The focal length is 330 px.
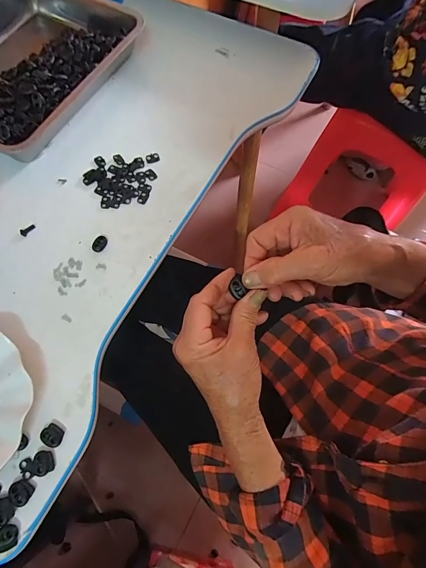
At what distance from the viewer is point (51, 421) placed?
0.299m

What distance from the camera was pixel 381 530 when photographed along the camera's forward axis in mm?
270

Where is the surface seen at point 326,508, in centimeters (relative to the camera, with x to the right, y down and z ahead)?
(11.1, 22.4, 32.8)

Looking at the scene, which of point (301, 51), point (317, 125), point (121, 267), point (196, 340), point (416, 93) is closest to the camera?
point (196, 340)

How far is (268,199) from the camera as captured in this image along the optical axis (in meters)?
1.468

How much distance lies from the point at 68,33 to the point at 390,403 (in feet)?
2.114

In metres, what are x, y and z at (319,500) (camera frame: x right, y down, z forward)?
(0.107, 0.221, 0.334)

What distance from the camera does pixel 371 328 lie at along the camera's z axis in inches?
17.24

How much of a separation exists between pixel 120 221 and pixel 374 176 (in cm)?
127.0

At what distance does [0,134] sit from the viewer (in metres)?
0.395

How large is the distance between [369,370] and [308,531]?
0.172 m

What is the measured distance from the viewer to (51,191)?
16.28 inches

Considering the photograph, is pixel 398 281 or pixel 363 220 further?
pixel 363 220

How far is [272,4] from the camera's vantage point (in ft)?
1.652

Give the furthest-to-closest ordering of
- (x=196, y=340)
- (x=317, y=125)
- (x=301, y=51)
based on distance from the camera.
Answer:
(x=317, y=125)
(x=301, y=51)
(x=196, y=340)

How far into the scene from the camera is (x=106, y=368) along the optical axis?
488 mm

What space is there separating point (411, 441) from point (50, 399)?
31.9 centimetres

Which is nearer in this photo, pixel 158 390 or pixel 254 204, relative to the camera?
pixel 158 390

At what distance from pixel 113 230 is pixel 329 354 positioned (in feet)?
0.987

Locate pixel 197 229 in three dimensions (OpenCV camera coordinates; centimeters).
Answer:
(-5.7, -17.9, 110.8)

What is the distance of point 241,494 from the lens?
285 millimetres

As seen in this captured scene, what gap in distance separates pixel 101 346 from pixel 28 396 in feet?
0.276
